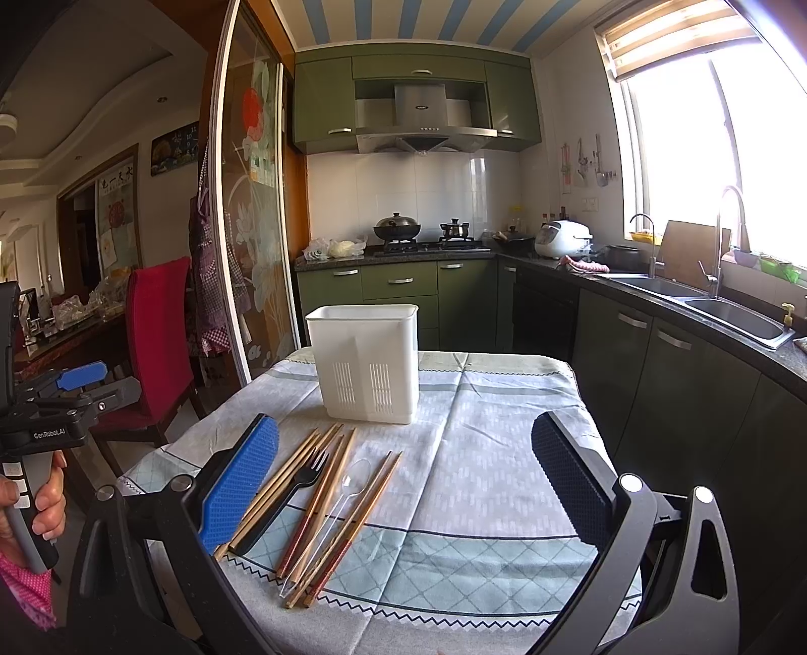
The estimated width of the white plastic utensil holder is fourteen centimetres.
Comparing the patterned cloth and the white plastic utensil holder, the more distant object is the white plastic utensil holder.
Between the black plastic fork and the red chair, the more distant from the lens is the red chair.
